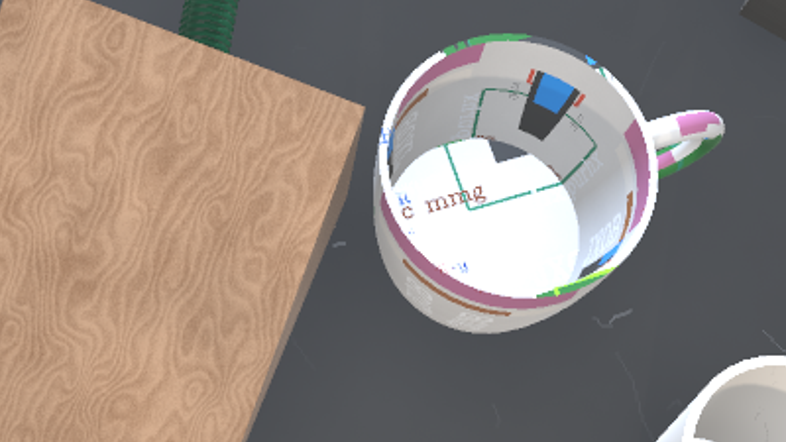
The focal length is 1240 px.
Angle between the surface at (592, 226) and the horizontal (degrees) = 81
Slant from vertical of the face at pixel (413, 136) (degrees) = 7
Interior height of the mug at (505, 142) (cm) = 7.1
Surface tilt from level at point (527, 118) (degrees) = 83
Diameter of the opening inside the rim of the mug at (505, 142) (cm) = 8.6
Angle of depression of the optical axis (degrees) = 70
